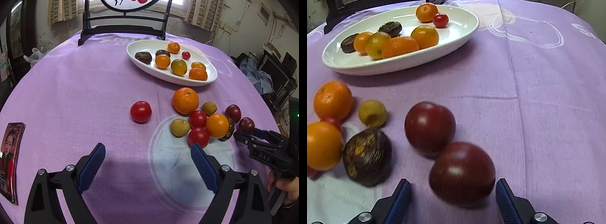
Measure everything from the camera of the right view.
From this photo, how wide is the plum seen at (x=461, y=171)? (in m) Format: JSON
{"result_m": 0.038}

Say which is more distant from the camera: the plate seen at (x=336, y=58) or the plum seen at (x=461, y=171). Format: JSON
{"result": "plate"}

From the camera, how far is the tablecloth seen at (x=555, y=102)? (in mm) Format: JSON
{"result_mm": 169}

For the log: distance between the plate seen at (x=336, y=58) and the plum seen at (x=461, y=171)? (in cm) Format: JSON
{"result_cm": 27.3}

